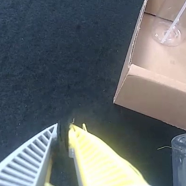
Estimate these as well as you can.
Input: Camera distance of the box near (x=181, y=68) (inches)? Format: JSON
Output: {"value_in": 9.7}
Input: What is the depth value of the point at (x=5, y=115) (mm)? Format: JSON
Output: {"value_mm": 183}
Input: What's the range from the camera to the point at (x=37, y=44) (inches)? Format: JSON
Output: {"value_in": 9.1}
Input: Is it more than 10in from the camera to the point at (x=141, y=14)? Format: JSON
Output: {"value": false}
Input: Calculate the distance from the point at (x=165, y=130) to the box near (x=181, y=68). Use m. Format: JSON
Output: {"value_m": 0.083}
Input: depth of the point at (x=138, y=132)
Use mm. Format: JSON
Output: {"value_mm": 194}
